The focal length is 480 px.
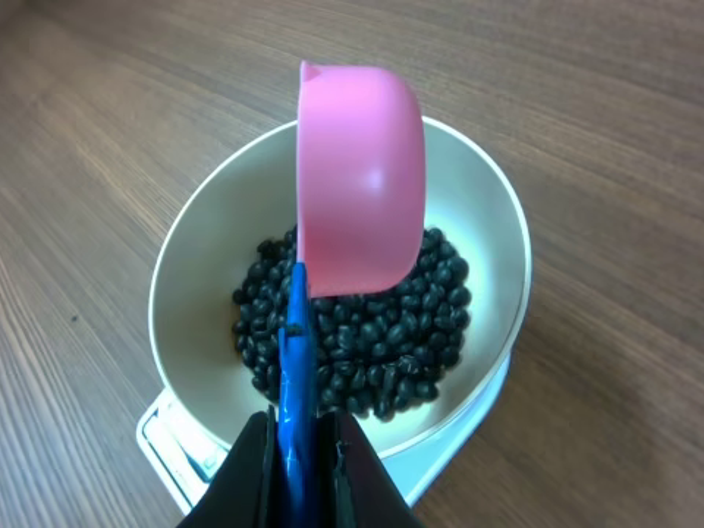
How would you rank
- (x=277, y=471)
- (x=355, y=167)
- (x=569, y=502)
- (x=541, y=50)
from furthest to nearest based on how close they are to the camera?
1. (x=541, y=50)
2. (x=569, y=502)
3. (x=355, y=167)
4. (x=277, y=471)

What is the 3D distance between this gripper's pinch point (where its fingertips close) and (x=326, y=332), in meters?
0.138

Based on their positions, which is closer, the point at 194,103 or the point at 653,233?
the point at 653,233

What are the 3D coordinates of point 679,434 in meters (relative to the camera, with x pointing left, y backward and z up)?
(-0.149, -0.231, -0.078)

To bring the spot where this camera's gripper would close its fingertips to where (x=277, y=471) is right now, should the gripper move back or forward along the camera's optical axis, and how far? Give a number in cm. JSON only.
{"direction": "back", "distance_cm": 2.0}

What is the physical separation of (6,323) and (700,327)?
0.488 metres

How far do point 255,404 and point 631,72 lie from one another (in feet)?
1.023

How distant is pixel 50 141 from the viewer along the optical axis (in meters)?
0.484

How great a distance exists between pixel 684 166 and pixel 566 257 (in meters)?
0.084

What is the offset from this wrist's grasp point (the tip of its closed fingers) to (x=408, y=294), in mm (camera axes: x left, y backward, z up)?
(-37, -144, 20)

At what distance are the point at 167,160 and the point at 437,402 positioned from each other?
1.063ft

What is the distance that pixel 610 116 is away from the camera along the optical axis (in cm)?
31.3

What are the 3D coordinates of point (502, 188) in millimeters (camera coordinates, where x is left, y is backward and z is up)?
(-59, -195, 30)

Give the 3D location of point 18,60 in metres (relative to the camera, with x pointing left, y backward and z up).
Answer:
(0.448, -0.592, 0.273)

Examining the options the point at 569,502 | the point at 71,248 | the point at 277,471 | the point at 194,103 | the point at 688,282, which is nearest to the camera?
the point at 277,471

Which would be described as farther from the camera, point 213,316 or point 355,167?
point 213,316

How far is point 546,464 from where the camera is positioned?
0.238 metres

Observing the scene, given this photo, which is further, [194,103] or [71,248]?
[194,103]

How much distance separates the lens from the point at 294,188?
10.43 inches

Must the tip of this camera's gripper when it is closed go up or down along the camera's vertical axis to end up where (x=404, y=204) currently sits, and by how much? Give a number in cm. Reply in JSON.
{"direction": "up", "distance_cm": 5.1}

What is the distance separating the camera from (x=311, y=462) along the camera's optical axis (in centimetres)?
7.8

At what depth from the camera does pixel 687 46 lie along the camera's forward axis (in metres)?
0.320

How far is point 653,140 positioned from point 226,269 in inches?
10.33

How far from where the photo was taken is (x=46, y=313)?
1.229 feet

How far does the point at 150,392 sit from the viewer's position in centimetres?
31.4

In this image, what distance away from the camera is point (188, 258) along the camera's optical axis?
240 mm

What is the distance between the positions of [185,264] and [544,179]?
0.221m
